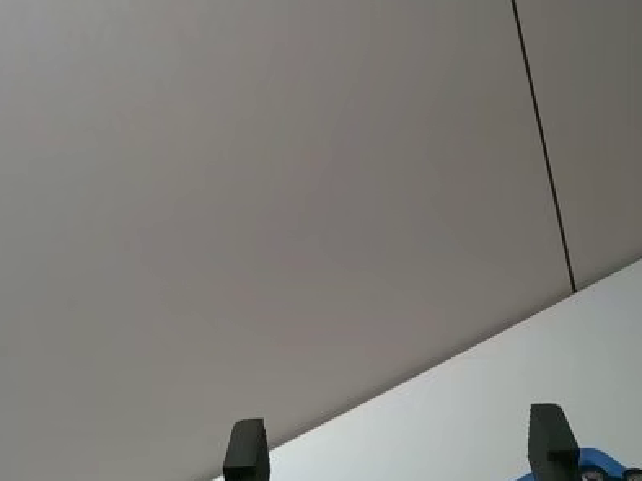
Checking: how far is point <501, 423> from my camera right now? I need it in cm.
About 52.1 centimeters from the camera.
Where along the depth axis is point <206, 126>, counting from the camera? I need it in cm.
Point <206, 126> sits about 52.1 centimeters away.
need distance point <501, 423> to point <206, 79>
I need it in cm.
36.6 centimeters or so.
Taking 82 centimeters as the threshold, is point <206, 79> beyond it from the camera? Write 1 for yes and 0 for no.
0
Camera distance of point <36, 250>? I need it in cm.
Its depth is about 49.8 centimeters.
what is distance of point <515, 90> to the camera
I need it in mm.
Maybe 611 millimeters.
